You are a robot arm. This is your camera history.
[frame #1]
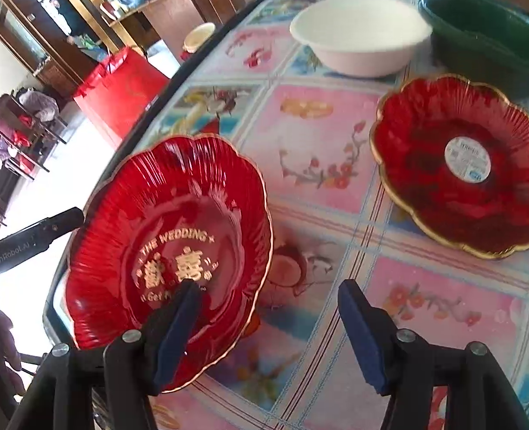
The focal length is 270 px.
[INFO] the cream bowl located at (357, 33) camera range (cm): 25.1
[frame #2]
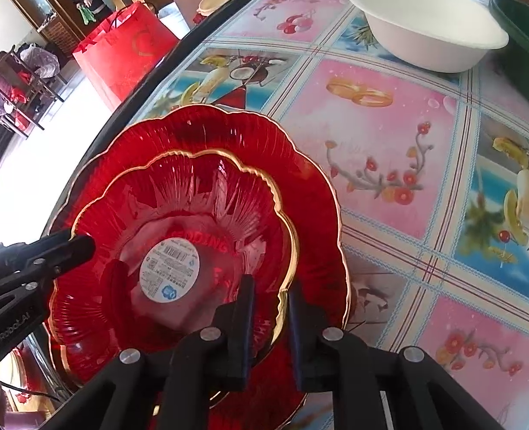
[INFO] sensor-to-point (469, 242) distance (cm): 12.3
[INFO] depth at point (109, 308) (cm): 15.0
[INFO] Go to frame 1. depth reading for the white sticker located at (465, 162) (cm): 16.2
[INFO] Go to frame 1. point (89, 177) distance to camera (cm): 168.7
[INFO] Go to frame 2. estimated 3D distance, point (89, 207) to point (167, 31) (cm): 55.4
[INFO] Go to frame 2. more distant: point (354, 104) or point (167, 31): point (167, 31)
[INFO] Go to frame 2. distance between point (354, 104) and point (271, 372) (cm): 18.0
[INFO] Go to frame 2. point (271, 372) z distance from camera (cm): 9.5
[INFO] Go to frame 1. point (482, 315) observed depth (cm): 11.9
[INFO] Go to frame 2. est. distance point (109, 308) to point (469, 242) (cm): 23.3
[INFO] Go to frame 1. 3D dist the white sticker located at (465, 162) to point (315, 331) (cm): 17.1
